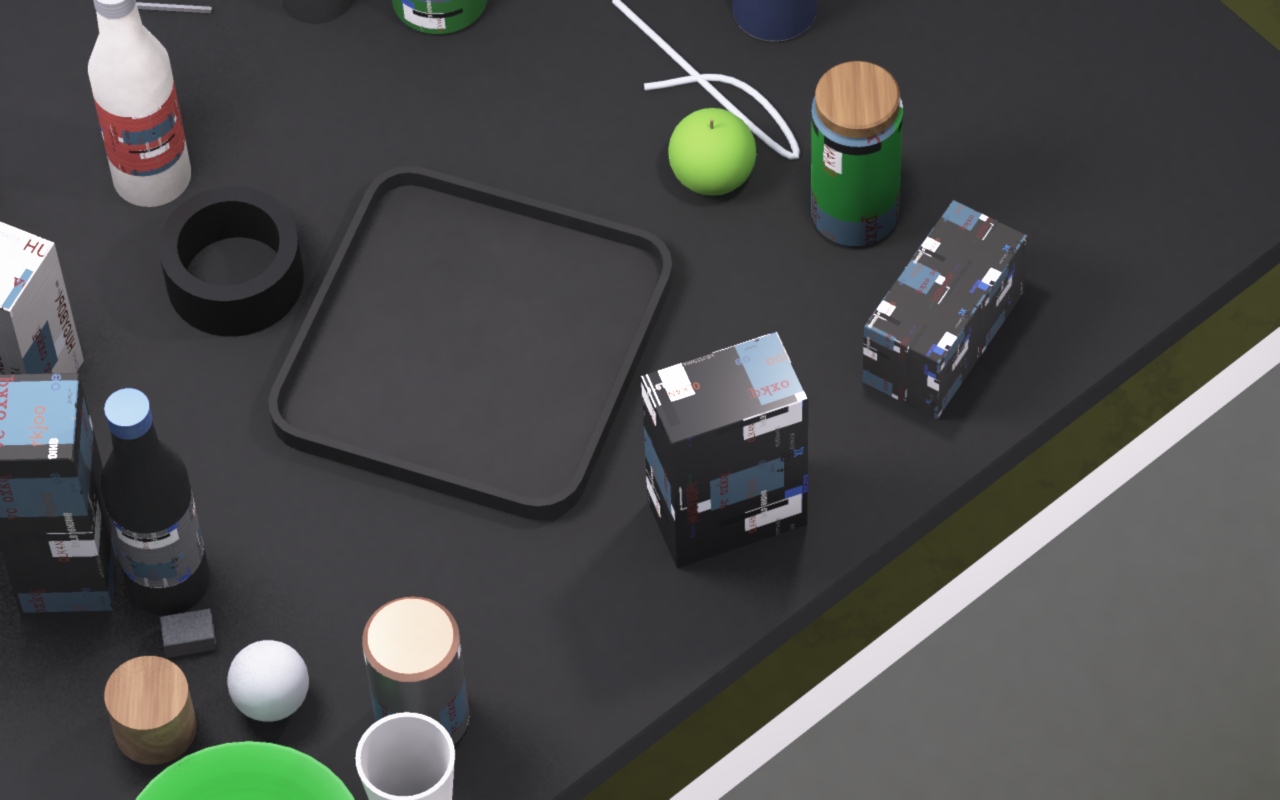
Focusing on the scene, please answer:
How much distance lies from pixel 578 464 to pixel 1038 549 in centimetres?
45.9

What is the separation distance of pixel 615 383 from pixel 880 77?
29.4cm

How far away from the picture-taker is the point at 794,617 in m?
3.091

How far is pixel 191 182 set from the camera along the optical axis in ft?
10.849

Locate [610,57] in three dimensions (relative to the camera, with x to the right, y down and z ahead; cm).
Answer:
(-2.3, -26.4, 335.9)

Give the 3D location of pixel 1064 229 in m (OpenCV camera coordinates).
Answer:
(0.318, -0.128, 3.260)

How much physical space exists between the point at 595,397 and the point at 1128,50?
20.19 inches

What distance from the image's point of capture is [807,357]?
10.518 ft

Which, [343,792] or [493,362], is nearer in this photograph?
[343,792]

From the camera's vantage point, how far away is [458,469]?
315.9 cm

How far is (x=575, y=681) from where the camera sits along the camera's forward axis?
3.066m

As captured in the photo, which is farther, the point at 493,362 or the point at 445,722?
the point at 493,362

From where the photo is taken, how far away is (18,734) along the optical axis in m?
3.056

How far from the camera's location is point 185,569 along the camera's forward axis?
306.3 cm

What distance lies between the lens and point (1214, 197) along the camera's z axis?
3272 mm

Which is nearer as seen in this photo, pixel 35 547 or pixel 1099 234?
pixel 35 547

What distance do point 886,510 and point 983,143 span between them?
1.095 ft
